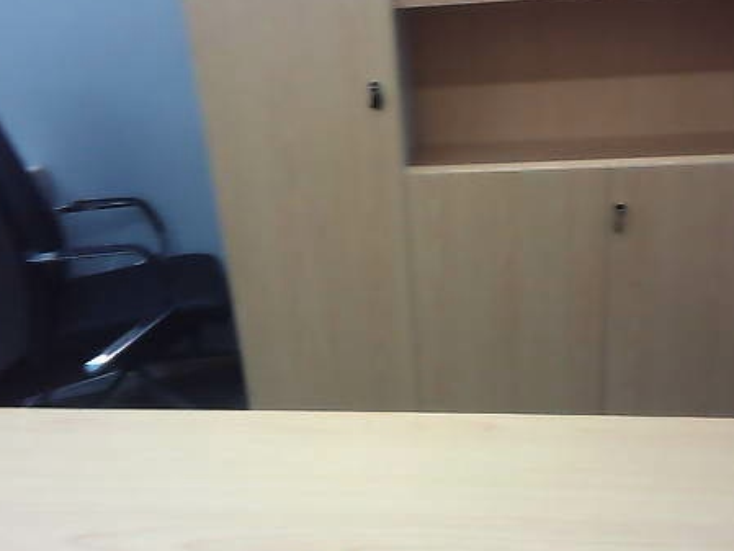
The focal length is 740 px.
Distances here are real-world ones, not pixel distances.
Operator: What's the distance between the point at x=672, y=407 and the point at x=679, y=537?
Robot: 1.55 metres
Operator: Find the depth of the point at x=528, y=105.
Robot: 2.24 metres
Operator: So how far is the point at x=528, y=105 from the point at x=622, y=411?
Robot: 0.94 metres
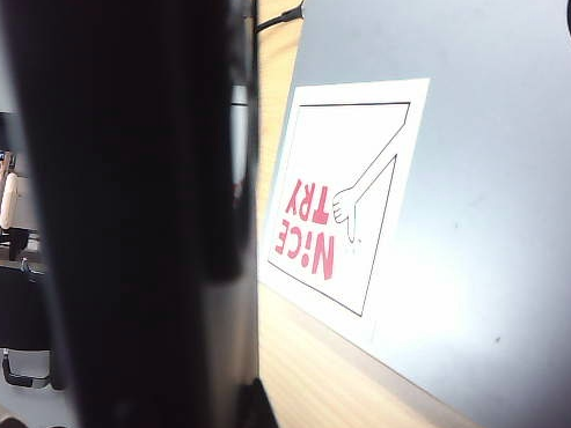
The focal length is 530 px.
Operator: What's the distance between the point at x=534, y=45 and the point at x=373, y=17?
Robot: 0.08 metres
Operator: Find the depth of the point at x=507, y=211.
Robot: 0.14 metres
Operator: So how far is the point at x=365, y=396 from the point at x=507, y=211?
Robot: 0.10 metres
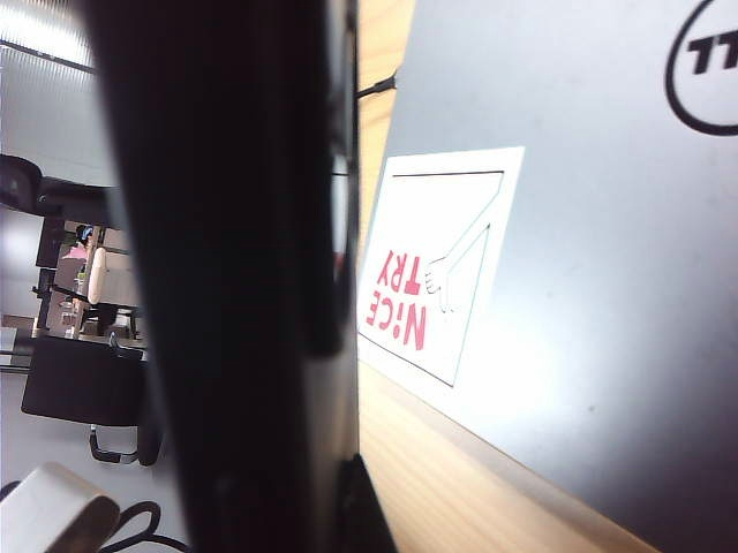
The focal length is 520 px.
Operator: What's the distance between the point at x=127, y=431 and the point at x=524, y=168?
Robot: 3.00 metres
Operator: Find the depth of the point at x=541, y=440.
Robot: 0.15 metres
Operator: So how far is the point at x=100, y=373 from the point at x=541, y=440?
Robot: 2.78 metres
